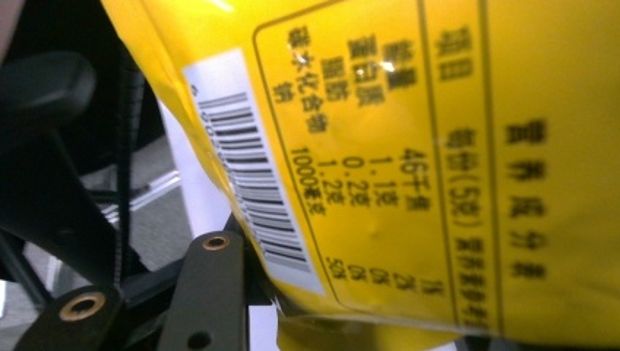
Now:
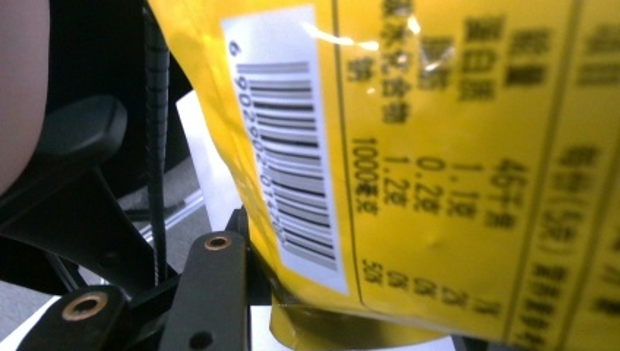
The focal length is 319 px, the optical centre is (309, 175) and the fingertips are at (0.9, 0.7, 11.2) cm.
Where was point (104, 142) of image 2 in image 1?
[67, 101]
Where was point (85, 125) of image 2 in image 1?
[46, 79]
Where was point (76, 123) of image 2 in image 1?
[36, 77]
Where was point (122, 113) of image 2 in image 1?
[89, 73]
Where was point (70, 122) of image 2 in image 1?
[30, 75]
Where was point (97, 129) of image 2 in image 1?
[59, 85]
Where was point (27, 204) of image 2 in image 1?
out of view
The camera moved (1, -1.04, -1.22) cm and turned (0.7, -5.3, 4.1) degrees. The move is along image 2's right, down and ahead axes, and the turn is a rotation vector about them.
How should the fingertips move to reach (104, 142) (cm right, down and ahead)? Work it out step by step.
Match in image 1: (67, 101)
Lens distortion: small
Without the rotation = (67, 101) rotated by (-0.7, 5.3, -4.1) degrees = (107, 125)
Disparity in y = 125 - 142 = -17 px
Pixels from centre = 125 - 175 = -50 px
Depth = (focal length * move down - pixels from centre * move ahead) / disparity = (319 * (-1.04) - (-50) * (-1.22)) / (-17) = (-331.76 - 61) / (-17) = -392.76 / (-17) = 23.1 cm
Right of the camera ~ -15.0 cm
Down from the camera ~ -2.4 cm
From the fingertips = (right, down, depth) - fingertips = (-15.0, -2.4, 23.1) - (0.9, 0.7, 11.2) = (-15.9, -3.1, 11.9) cm
Would the fingertips close on that exact spot? no
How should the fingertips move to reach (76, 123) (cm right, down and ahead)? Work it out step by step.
Match in image 1: (36, 77)
Lens distortion: small
Without the rotation = (36, 77) rotated by (-0.7, 5.3, -4.1) degrees = (79, 105)
Disparity in y = 105 - 123 = -18 px
Pixels from centre = 105 - 175 = -70 px
Depth = (focal length * move down - pixels from centre * move ahead) / disparity = (319 * (-1.04) - (-70) * (-1.22)) / (-18) = (-331.76 - 85.4) / (-18) = -417.16 / (-18) = 23.2 cm
Right of the camera ~ -17.1 cm
Down from the camera ~ -3.8 cm
From the fingertips = (right, down, depth) - fingertips = (-17.1, -3.8, 23.2) - (0.9, 0.7, 11.2) = (-18.0, -4.5, 12.0) cm
Would the fingertips close on that exact spot? no
